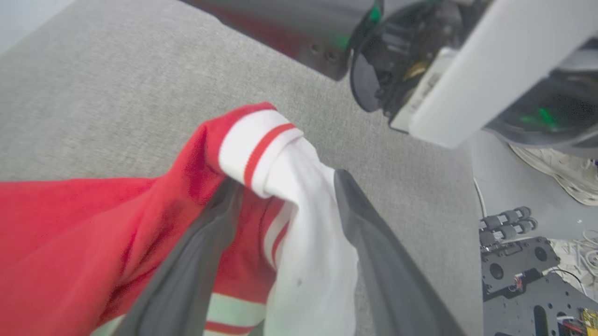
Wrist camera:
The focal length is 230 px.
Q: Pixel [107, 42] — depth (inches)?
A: about 7.2 inches
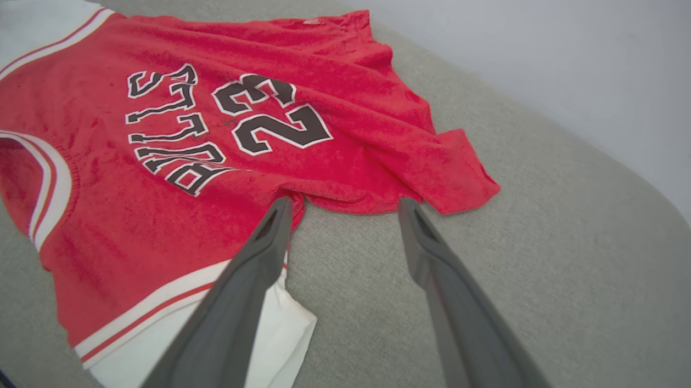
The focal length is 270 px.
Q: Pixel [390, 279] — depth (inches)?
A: about 8.3 inches
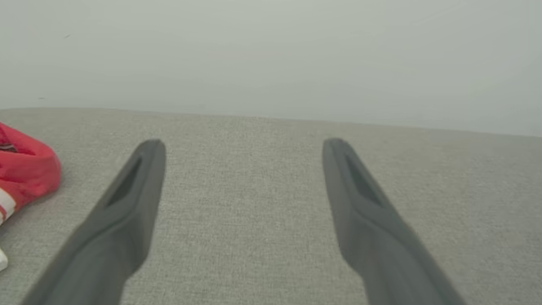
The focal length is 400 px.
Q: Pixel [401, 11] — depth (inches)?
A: about 23.3 inches
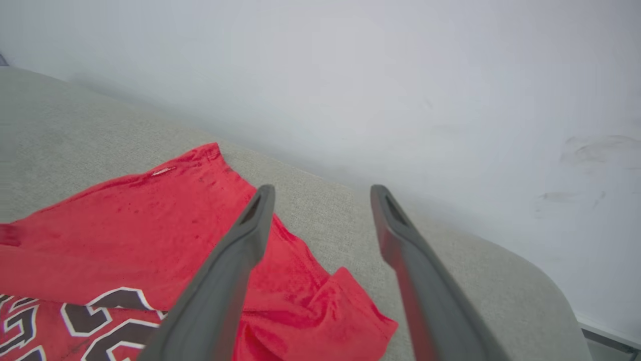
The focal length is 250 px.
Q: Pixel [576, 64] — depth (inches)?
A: about 11.1 inches
